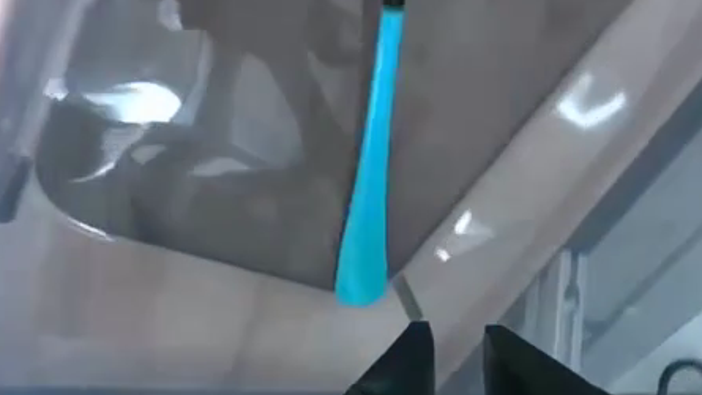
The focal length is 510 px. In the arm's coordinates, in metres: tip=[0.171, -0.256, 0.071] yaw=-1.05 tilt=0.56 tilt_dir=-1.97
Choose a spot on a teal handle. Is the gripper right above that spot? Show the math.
Teal handle: pixel (362, 277)
Going straight down, the gripper lands at: (360, 160)
Gap right in the image ~ -0.004 m
Gap up in the image ~ -0.049 m
Image right, in the arm's axes = (cos(yaw), sin(yaw)) = (cos(-1.05), sin(-1.05)) = (0.498, -0.867)
Image up, in the arm's axes = (-sin(yaw), cos(yaw)) = (0.867, 0.498)
Move = gap right * image right + gap up * image up = -0.004 * (0.498, -0.867) + (-0.049) * (0.867, 0.498) = (-0.044, -0.021) m
New position = tip + move = (0.171, -0.256) + (-0.044, -0.021) = (0.127, -0.277) m
Distance to move = sqrt((-0.044)**2 + (-0.021)**2) = 0.049 m
Lined up (within 0.02 m)? 0.049 >= 0.02, so no
